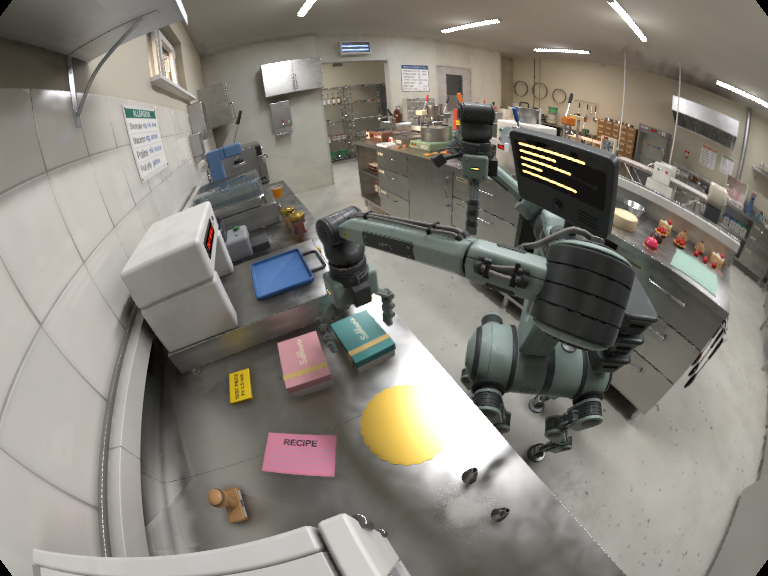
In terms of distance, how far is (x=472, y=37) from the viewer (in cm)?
342.6

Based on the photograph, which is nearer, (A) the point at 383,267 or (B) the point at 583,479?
(B) the point at 583,479

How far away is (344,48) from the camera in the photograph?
10.823 ft

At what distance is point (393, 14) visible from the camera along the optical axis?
2.405 meters

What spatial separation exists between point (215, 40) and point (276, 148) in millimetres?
1975

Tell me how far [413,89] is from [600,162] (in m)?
5.080

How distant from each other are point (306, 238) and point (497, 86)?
20.925 feet

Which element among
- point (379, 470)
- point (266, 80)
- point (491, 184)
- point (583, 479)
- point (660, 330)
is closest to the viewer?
point (379, 470)

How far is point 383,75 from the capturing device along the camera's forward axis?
5.446 m

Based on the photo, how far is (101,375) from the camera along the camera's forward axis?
30.8 cm

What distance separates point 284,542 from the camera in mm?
85

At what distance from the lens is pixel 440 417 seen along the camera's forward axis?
447 millimetres

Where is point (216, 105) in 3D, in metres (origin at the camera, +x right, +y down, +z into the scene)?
(-1.845, -2.011, 2.285)

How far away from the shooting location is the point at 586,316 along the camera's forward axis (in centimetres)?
17.3

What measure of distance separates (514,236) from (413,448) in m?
1.446

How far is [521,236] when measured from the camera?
1.523 m

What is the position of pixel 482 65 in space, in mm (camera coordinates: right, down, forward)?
(2062, -4657, 4399)

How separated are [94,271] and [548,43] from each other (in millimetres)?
5872

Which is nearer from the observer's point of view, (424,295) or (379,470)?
(379,470)

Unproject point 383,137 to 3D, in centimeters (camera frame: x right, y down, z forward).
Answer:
(-0.5, -160.5, 273.4)

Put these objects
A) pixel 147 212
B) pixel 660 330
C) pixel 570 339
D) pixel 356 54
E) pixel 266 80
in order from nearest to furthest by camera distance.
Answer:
pixel 570 339 → pixel 147 212 → pixel 660 330 → pixel 266 80 → pixel 356 54

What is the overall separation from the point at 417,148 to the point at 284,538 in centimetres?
258.9

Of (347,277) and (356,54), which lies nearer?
(347,277)
